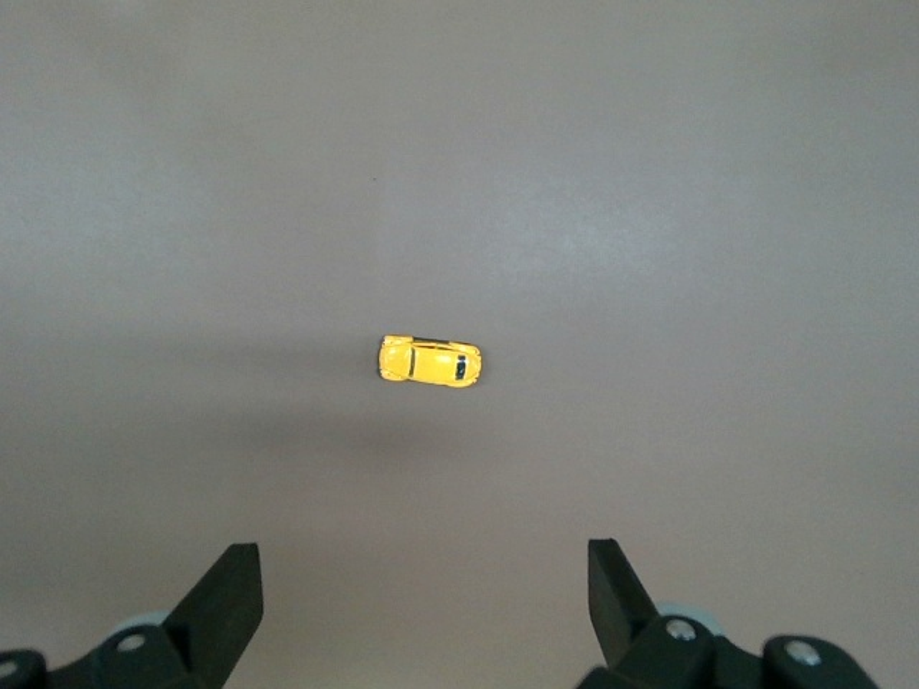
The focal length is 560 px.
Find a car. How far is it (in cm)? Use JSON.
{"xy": [438, 362], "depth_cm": 55.4}
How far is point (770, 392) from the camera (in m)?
0.588
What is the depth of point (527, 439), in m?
0.603
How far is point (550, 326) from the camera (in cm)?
58.7
